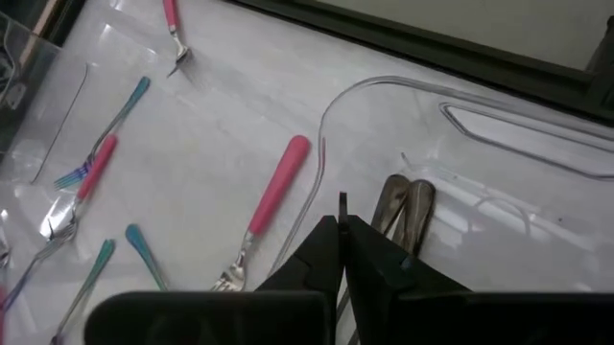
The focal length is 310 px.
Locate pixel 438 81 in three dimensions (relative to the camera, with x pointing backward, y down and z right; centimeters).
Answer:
(-24.2, -7.3, 10.3)

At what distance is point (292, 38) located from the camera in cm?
32.4

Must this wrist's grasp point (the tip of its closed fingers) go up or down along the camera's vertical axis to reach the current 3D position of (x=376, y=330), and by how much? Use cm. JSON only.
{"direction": "down", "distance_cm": 1.7}

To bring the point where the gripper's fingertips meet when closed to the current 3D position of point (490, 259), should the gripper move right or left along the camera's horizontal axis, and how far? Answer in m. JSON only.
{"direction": "right", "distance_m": 0.108}

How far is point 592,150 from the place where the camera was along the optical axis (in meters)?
0.189

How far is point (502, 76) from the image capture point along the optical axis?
8.47 inches

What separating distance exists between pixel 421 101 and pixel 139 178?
34.1cm

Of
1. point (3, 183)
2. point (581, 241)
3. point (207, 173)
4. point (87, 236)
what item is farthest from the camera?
point (3, 183)

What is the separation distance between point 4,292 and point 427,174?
25.21 inches

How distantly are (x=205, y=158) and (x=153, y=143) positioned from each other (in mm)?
99

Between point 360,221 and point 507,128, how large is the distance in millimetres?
174

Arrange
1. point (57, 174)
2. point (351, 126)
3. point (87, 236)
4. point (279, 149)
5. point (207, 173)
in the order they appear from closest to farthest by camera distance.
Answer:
1. point (351, 126)
2. point (279, 149)
3. point (207, 173)
4. point (87, 236)
5. point (57, 174)

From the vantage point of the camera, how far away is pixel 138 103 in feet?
1.402

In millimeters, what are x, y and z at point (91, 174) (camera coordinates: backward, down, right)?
(-426, 1, -300)

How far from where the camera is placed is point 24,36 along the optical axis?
63.7cm

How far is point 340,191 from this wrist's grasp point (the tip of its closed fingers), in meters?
0.153

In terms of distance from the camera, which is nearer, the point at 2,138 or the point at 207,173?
the point at 207,173

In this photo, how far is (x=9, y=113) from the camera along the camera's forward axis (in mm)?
583

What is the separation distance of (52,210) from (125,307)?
0.573 m

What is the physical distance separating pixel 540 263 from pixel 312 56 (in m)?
0.250

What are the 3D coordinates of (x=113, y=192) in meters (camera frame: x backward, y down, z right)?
(-0.408, 0.024, -0.258)

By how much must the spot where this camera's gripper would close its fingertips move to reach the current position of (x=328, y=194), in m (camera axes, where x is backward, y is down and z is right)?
(-0.156, -0.002, 0.007)

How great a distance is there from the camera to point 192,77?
1.267ft

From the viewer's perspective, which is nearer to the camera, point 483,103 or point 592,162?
point 592,162

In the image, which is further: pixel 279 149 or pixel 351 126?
pixel 279 149

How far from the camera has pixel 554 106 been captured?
0.200m

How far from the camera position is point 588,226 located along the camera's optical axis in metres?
0.181
